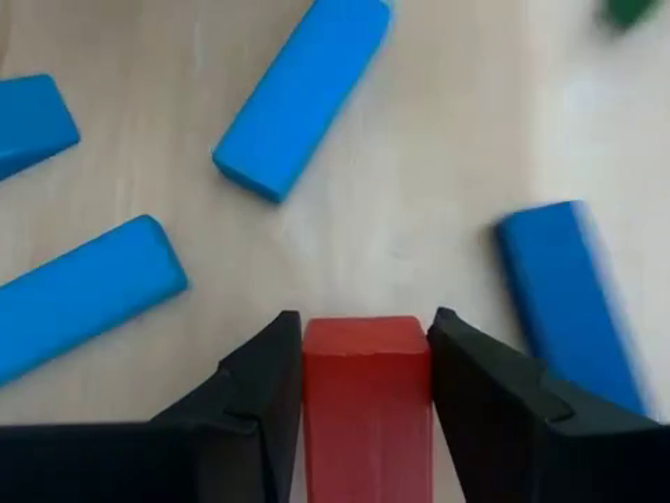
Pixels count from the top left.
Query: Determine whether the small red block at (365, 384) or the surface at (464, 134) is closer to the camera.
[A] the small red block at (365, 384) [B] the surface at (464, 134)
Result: [A] the small red block at (365, 384)
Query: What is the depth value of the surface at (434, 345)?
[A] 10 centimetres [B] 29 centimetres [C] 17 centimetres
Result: [A] 10 centimetres
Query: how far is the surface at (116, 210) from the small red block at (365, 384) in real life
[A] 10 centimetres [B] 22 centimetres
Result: [A] 10 centimetres
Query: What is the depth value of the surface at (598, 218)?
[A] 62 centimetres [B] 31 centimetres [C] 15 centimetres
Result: [C] 15 centimetres
